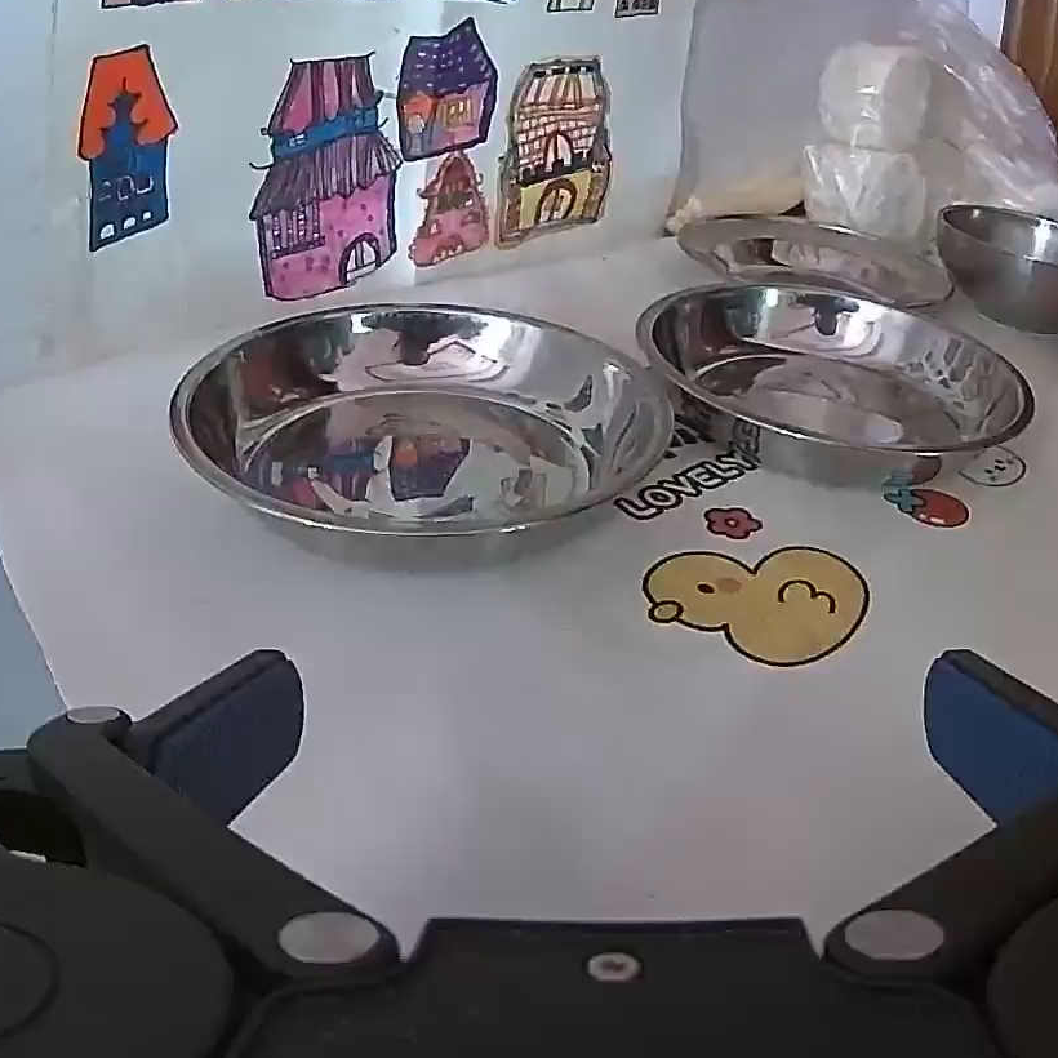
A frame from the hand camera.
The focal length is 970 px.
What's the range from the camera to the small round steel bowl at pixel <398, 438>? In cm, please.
33
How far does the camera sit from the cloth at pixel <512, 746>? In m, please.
0.22
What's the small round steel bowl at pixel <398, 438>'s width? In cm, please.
15
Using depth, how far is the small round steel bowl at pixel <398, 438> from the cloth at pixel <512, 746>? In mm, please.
143
